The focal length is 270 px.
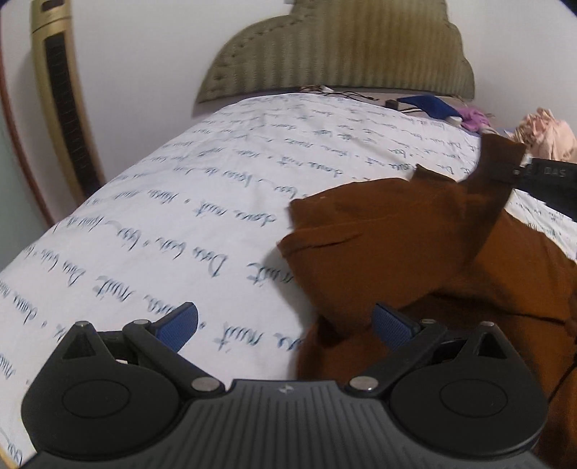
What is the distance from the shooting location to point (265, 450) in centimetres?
3.7

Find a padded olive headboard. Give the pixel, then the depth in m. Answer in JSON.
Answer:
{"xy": [342, 47], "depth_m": 0.948}

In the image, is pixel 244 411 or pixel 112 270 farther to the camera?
pixel 112 270

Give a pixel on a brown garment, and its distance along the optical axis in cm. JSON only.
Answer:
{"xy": [414, 253], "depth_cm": 23.0}

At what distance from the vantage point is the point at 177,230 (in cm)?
27.3

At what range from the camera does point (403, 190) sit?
355mm

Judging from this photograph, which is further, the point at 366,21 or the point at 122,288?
the point at 366,21

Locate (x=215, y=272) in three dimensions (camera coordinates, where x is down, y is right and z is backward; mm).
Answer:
(30, -65, -241)

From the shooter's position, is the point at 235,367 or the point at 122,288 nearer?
the point at 235,367

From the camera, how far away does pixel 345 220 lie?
28.9 centimetres

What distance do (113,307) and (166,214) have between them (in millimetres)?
125

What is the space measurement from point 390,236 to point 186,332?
0.197 metres

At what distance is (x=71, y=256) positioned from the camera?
22.4 centimetres

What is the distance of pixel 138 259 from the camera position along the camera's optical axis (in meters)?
0.241

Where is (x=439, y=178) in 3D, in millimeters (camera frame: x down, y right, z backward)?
(-94, 236, -360)

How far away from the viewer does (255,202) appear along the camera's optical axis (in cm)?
31.7

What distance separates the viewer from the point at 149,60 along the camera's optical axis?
2.250 feet

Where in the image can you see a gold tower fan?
[61, 108]

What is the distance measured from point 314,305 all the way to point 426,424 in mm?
170

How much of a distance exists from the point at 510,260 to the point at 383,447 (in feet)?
1.134
